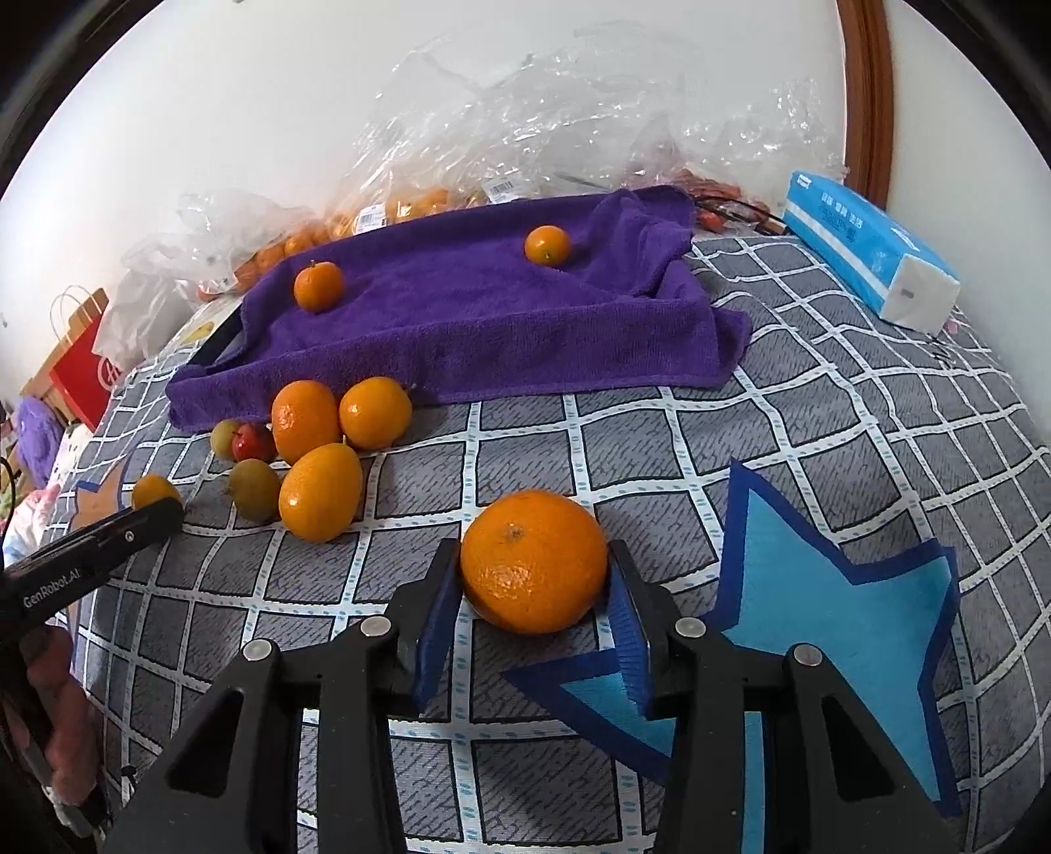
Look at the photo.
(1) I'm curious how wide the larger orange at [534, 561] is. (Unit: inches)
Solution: Maybe 1.6 in.
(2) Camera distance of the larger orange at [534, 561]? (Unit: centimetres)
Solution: Roughly 9.8 cm.
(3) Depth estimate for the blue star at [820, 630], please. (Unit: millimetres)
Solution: Looks like 92 mm.
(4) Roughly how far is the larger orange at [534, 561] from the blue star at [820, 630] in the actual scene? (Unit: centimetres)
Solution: My estimate is 9.3 cm.
